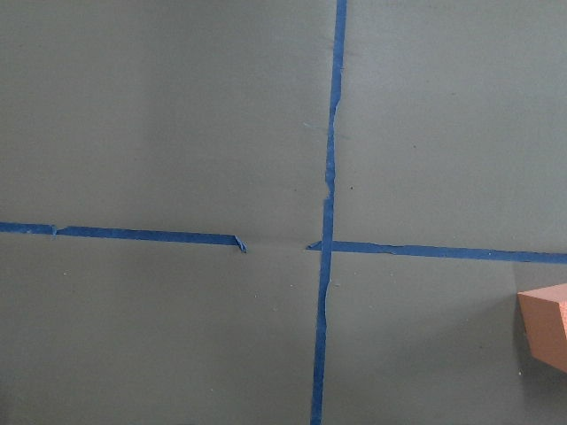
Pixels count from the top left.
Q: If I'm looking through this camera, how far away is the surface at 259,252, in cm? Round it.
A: 40 cm.
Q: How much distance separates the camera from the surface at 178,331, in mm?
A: The camera is 394 mm from the surface at 178,331.
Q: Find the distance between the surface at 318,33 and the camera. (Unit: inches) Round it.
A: 16 in or so.
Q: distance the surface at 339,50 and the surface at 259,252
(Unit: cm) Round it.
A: Looks like 22 cm.
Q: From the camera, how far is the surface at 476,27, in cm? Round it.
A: I'd estimate 40 cm.
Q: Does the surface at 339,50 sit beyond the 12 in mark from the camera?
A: yes
